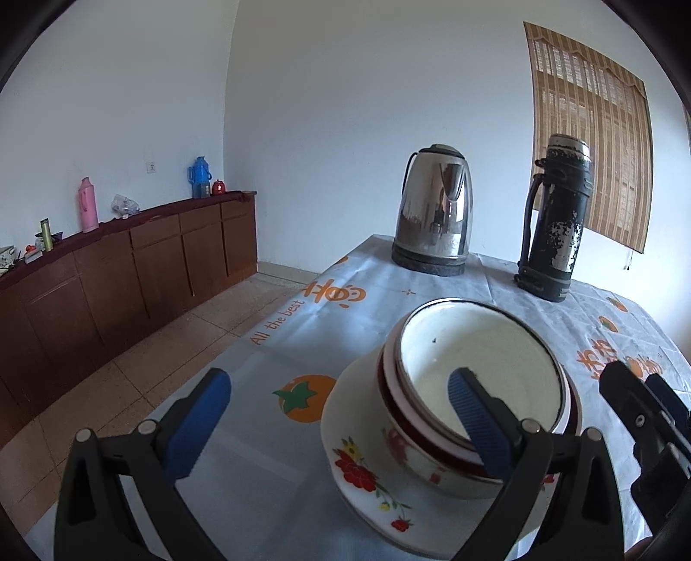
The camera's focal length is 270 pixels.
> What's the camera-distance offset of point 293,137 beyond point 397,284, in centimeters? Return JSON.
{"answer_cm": 138.8}
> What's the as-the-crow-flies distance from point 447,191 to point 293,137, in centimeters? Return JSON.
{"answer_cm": 183.6}
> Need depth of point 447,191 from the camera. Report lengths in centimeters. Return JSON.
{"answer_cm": 41.7}
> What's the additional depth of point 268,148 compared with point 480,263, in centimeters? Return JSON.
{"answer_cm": 137.5}
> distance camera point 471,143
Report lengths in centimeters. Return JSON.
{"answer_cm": 132.6}
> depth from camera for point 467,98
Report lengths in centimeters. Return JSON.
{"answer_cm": 119.3}
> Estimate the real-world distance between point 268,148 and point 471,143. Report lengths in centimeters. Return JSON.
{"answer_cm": 158.3}
